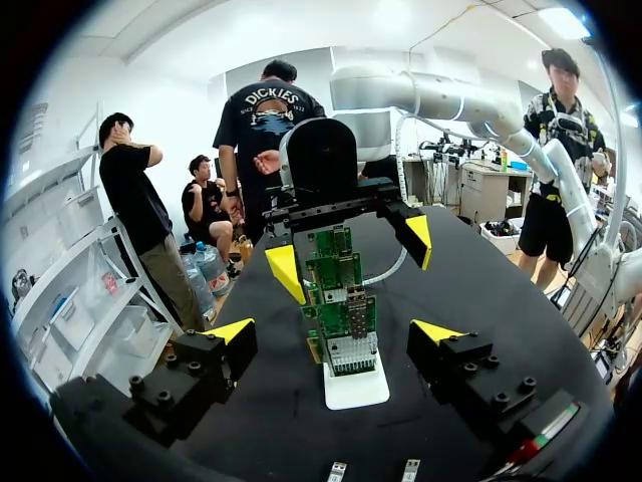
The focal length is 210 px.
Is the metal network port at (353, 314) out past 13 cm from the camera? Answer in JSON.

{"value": true}

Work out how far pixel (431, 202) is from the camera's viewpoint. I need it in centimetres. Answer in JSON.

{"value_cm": 249.5}

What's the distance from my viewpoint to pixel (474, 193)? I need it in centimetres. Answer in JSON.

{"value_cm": 165.7}

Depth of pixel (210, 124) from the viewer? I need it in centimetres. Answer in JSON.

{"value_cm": 248.7}

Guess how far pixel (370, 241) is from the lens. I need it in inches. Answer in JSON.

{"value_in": 22.5}

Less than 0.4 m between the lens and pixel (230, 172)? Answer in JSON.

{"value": false}

